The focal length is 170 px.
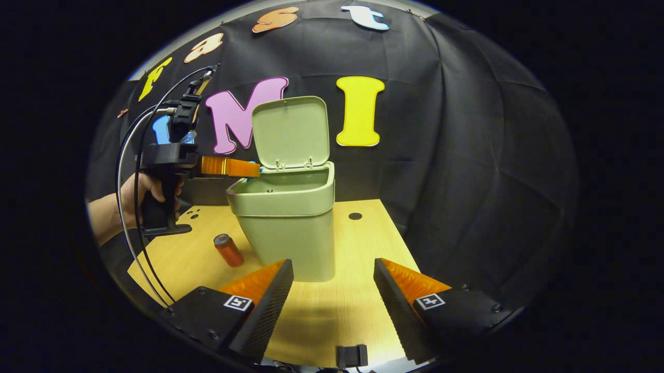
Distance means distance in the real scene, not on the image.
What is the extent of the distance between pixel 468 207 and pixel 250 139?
912mm

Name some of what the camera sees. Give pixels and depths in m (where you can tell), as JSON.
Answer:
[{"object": "black cable", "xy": [136, 208]}, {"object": "bin", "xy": [291, 228], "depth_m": 0.287}, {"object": "orange pop can", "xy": [229, 250], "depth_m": 0.383}, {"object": "wooden table", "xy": [343, 305], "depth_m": 0.301}]

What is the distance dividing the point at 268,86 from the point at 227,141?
0.297 m

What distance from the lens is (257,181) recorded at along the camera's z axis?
0.411 meters

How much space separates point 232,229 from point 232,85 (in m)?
0.684

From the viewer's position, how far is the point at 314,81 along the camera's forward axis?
0.453m

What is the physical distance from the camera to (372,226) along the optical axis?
599 millimetres

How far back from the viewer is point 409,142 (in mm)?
597

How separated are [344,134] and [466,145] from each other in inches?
18.87

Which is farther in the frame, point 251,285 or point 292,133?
point 292,133

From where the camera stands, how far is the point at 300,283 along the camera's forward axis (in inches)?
14.84

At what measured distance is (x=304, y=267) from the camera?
1.130ft

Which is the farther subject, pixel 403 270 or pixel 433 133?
pixel 433 133

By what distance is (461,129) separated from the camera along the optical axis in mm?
444

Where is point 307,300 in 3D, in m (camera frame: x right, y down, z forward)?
(-0.059, 0.299, 0.320)

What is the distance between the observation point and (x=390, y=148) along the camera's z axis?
617mm

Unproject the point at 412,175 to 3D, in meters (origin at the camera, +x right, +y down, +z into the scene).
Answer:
(0.367, -0.085, 0.689)

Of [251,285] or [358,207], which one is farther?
[358,207]
